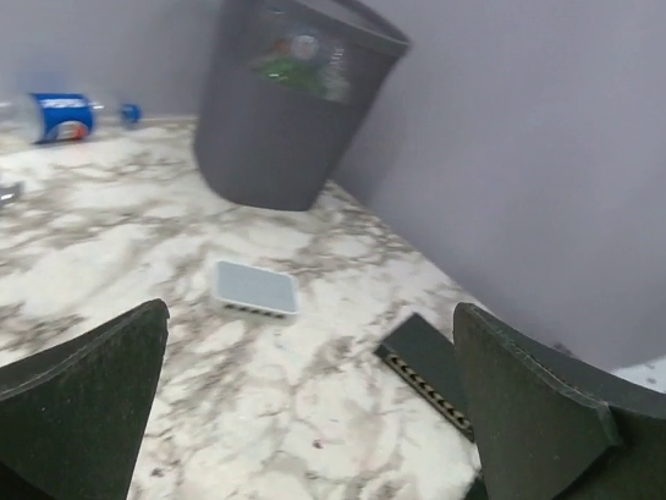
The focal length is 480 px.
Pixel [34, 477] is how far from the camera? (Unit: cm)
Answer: Approx. 8.2 cm.
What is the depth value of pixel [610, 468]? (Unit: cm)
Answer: Approx. 6.7 cm.
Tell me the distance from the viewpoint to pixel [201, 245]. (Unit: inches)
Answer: Approx. 24.4 in.
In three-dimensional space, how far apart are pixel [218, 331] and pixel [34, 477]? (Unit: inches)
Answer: Approx. 17.6 in.
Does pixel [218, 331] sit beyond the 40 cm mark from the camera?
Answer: Yes.
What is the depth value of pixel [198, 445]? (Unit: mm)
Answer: Approx. 414 mm.
